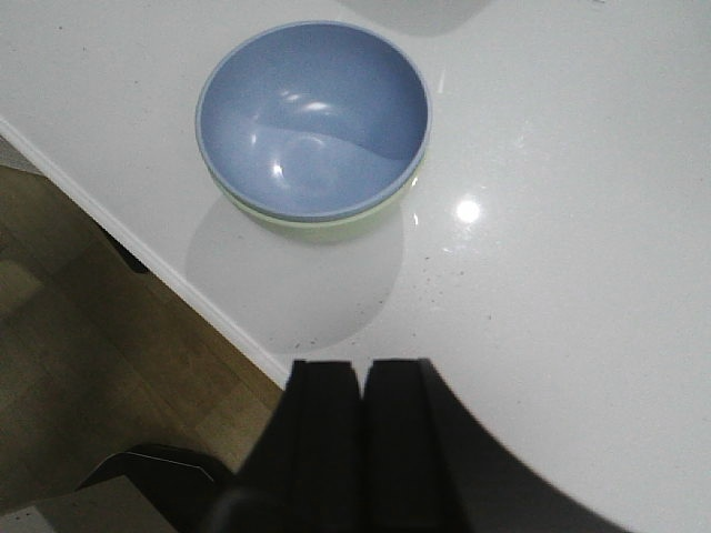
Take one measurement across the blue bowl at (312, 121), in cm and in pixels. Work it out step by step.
Physical span: about 13.0 cm
Edge pixels: (197, 122), (429, 122)
Apparent span = 429 - 197 = 232 px
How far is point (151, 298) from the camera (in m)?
1.180
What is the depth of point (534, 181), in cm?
37.0
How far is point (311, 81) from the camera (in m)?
0.358
